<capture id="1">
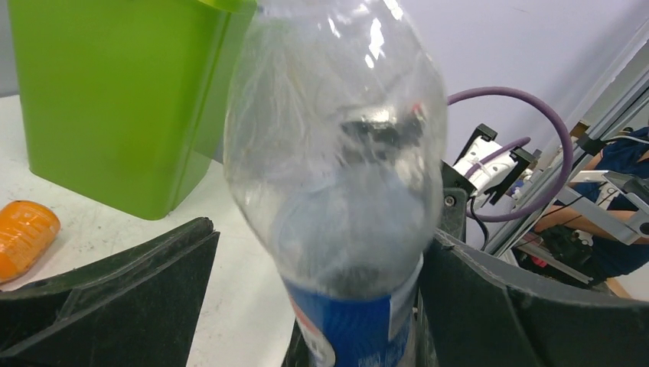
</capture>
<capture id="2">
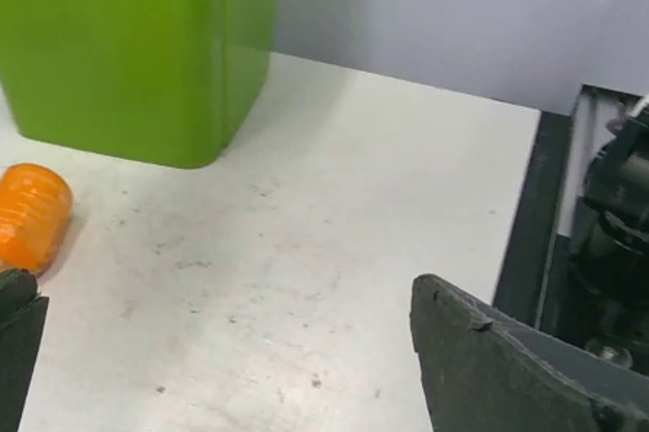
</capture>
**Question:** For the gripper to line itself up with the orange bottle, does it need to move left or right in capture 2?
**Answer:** Left

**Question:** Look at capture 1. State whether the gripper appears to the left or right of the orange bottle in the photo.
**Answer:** Right

